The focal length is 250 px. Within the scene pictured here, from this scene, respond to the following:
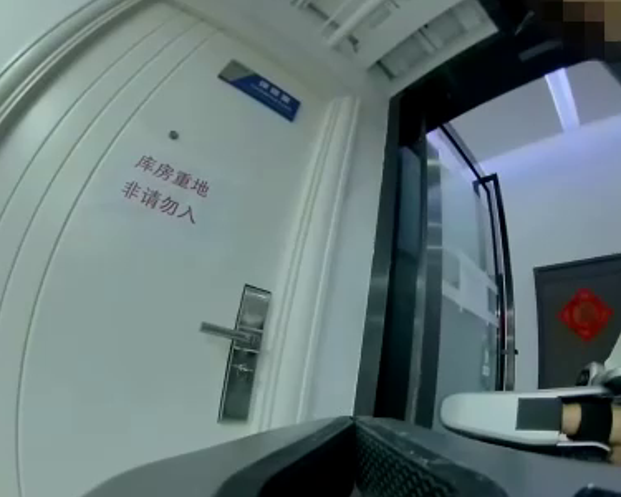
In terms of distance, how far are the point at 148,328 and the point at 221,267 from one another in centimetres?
21.1

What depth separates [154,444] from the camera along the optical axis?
380mm

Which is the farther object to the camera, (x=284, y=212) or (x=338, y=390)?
(x=284, y=212)

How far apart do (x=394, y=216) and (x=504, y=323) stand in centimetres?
82.9

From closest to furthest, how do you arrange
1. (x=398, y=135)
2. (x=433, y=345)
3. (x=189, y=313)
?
1. (x=189, y=313)
2. (x=433, y=345)
3. (x=398, y=135)

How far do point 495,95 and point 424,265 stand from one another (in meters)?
1.122

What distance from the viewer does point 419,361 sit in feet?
1.850

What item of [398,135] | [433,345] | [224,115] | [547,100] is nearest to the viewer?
[433,345]

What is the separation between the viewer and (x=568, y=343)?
1.772 metres

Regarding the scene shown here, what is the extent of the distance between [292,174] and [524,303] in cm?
325.4

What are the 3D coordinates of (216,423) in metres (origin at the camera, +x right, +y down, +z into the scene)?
(-0.224, 0.374, 0.460)

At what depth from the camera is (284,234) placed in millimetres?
715

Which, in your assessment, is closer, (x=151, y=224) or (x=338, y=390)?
(x=151, y=224)

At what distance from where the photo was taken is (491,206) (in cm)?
135.8

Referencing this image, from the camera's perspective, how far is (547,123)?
271.2 centimetres

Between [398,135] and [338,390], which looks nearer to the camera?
[338,390]

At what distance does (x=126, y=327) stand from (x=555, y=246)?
3.987m

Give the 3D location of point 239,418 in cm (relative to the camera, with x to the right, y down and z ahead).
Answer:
(-17.7, 38.0, 48.7)

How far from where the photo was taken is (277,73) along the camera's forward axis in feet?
2.915

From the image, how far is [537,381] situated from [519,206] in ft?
8.088

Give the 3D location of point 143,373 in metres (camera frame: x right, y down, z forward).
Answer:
(-0.349, 0.235, 0.427)

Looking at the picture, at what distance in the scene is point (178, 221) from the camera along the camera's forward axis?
56.6 centimetres

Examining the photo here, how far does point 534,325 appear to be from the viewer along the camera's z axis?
2186 mm
